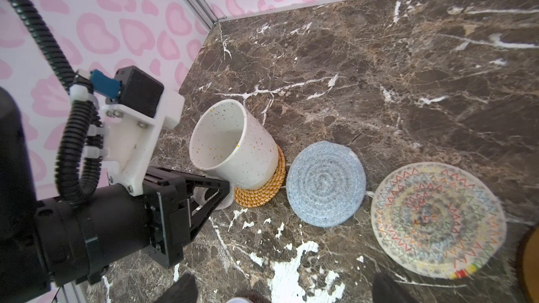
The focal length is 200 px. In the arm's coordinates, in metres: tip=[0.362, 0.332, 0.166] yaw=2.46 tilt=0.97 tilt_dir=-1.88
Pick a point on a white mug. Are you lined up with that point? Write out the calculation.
White mug: at (238, 156)
Spot straight below the gripper: (347, 271)
Error right in the picture ≈ -0.085 m
Error up in the picture ≈ 0.111 m
Picture right, in the arm's axes = (cos(yaw), sin(yaw)) = (cos(2.46), sin(2.46)) = (-0.777, 0.630)
Picture up, in the arm's axes = (-sin(yaw), cos(yaw)) = (-0.630, -0.777)
Move = error right · picture right + error up · picture up = -0.085 · (-0.777, 0.630) + 0.111 · (-0.630, -0.777) = (-0.004, -0.140) m
Target = tip + move = (0.362, 0.332) + (-0.004, -0.140) = (0.358, 0.192) m
Length of the move = √((-0.004)² + (-0.140)²) = 0.140 m
Lined up (within 0.02 m)? 0.140 ≥ 0.02, so no
